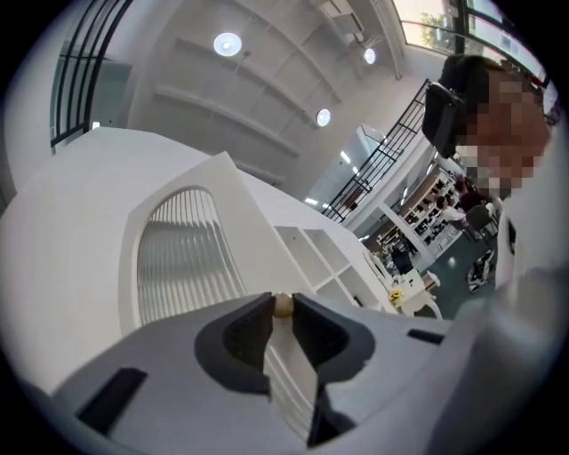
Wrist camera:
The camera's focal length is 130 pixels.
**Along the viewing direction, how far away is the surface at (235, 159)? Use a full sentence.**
The surface at (235, 159) appears at a camera distance of 4111 mm.

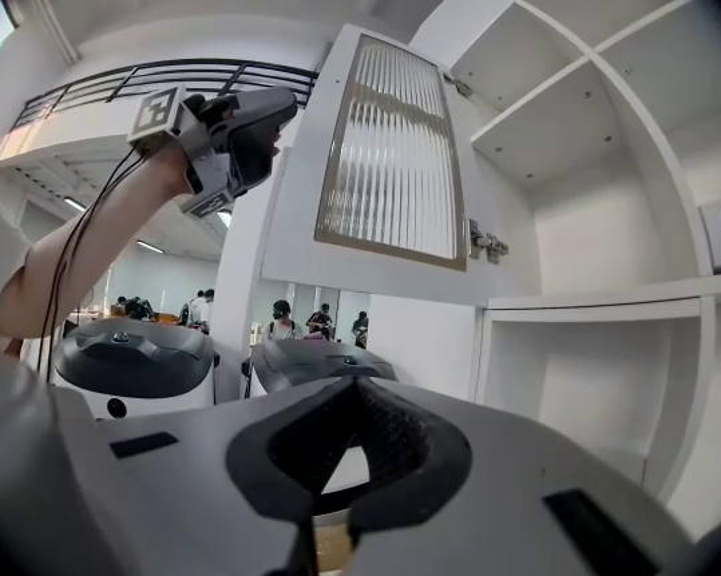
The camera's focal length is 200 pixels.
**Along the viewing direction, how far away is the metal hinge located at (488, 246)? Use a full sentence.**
The metal hinge located at (488, 246) appears at a camera distance of 279 mm.

